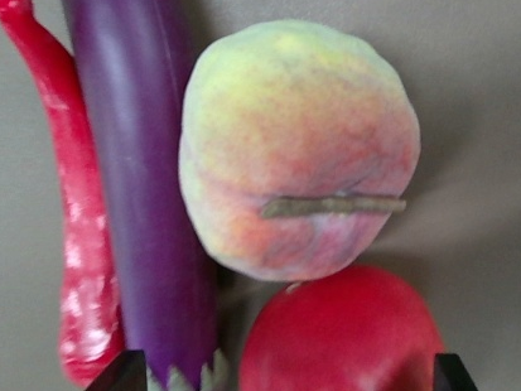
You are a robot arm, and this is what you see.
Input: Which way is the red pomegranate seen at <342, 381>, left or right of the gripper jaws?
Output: right
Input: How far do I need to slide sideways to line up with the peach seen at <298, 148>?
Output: 0.004 m to the right
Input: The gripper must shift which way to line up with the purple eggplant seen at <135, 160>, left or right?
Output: left
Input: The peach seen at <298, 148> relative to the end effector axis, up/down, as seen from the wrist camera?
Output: 0.074 m up
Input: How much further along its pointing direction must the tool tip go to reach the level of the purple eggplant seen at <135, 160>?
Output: 0.009 m
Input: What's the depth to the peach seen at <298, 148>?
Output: 0.122 m
